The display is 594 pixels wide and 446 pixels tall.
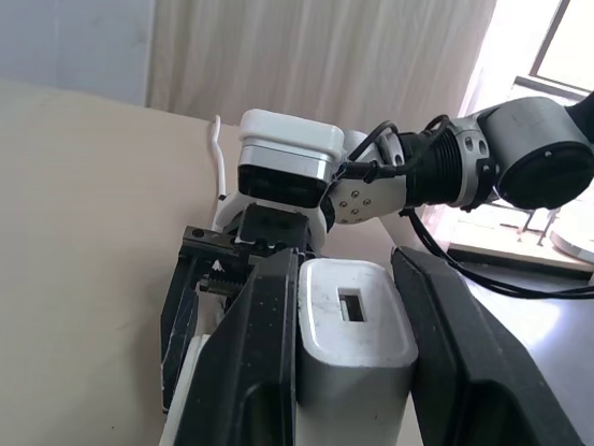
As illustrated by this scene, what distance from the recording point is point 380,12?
144.0 centimetres

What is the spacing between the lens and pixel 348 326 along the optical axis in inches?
3.08

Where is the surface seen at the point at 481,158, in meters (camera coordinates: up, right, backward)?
(0.046, 0.133, -0.304)

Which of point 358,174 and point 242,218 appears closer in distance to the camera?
point 242,218

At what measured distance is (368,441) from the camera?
0.081 metres

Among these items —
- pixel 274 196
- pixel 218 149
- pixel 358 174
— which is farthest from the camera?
pixel 218 149

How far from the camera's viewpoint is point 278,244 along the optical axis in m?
0.211

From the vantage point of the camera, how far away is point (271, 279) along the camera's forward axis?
0.263ft

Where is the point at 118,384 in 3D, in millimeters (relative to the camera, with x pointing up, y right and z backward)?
(-75, -83, -198)

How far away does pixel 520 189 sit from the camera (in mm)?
306

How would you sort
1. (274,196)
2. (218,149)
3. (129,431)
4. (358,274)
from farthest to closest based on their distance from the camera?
1. (218,149)
2. (274,196)
3. (129,431)
4. (358,274)

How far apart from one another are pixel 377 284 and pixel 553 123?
27.7cm

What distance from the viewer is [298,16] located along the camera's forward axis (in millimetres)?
1392

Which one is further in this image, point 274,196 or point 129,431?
point 274,196

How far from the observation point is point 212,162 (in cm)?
50.7

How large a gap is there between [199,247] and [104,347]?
0.235ft

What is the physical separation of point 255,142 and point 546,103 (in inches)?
9.23

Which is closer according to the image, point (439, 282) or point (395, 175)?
point (439, 282)

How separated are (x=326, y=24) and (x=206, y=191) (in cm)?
119.4

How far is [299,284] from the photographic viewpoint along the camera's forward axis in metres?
0.088

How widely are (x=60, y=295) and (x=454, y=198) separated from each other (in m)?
0.276

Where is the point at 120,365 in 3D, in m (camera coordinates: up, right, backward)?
(-0.070, -0.086, -0.207)

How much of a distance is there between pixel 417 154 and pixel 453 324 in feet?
0.843
